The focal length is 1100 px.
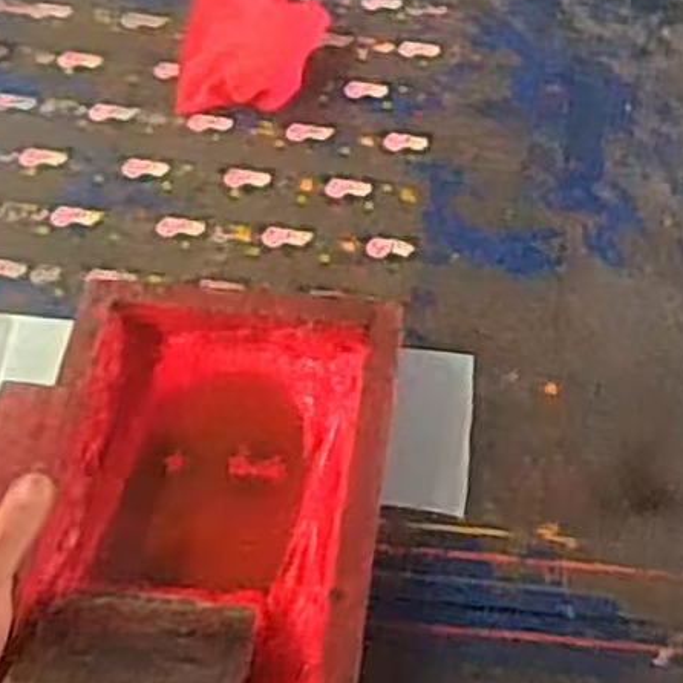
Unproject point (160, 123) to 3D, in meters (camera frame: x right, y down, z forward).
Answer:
(-0.140, -0.174, 0.889)

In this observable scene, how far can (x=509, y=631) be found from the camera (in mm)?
679

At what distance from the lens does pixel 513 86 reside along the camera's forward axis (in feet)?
2.919

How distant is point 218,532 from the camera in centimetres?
72.1

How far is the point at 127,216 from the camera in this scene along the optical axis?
0.845 metres

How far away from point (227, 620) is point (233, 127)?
391 millimetres

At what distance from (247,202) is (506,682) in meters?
0.393

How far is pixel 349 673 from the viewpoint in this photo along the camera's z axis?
2.148 ft

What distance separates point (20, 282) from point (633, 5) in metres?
0.555

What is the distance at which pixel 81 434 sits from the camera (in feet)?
2.387

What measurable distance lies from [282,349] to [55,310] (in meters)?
0.167

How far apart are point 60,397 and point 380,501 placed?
20.6cm

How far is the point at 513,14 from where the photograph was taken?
3.055ft

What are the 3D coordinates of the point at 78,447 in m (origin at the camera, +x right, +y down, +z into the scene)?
(-0.159, 0.064, 0.725)

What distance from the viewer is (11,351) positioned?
0.791 meters

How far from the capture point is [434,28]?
3.052 feet

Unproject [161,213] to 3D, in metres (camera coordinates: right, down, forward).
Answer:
(-0.131, -0.097, 0.844)
